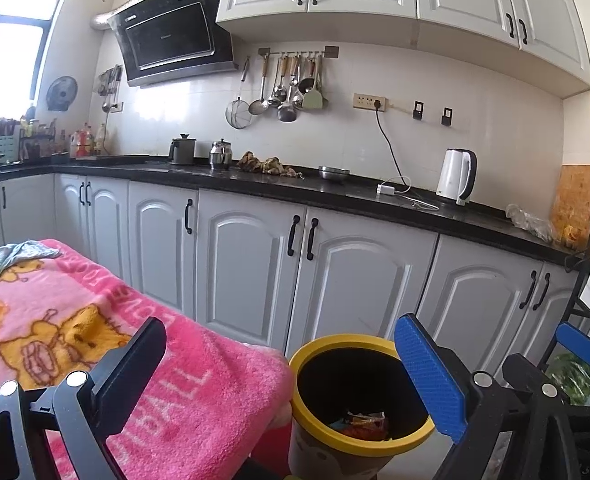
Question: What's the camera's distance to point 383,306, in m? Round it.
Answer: 0.82 meters

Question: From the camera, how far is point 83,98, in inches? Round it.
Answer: 65 inches

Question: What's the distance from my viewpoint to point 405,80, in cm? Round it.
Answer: 111 centimeters

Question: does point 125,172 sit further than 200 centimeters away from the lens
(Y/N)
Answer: N

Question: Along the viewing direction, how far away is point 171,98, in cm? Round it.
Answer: 151 centimeters

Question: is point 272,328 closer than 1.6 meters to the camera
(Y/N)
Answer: Y

